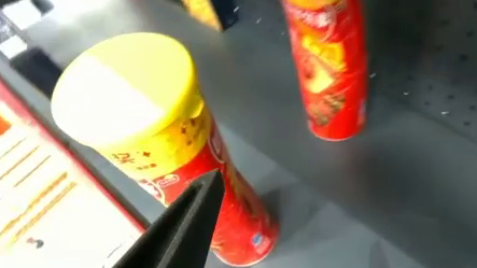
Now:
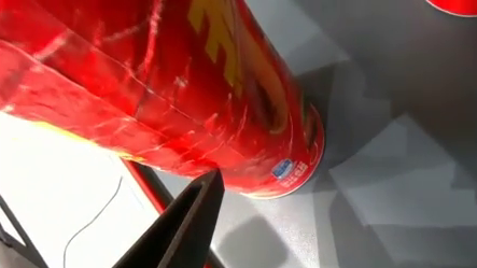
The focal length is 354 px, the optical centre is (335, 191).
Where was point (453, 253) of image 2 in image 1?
[351, 258]
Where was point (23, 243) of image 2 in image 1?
out of view
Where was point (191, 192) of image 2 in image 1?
on the gripper
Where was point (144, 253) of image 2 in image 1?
on the gripper
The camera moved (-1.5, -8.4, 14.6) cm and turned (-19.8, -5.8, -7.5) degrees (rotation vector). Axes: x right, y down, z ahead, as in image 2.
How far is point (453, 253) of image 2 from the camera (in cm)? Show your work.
Same point in image 1: (351, 258)
Lens distortion: small
Corrected for the turn = (351, 258) rotated by (19.8, 5.8, 7.5) degrees = (386, 139)
Parallax in y = 139 - 253 = -114 px
Pixels from centre = 139 - 191 = -52 px
Depth = (focal length · move down - pixels from centre · move ahead) / parallax = (354 · (-8.4) - (-52) · 14.6) / (-114) = (-2973.6 - (-759.2)) / (-114) = -2214.4 / (-114) = 19.4 cm
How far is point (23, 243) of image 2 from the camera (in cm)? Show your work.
Same point in image 1: out of view, so can't triangulate
Depth by eye ≈ 38.2 cm
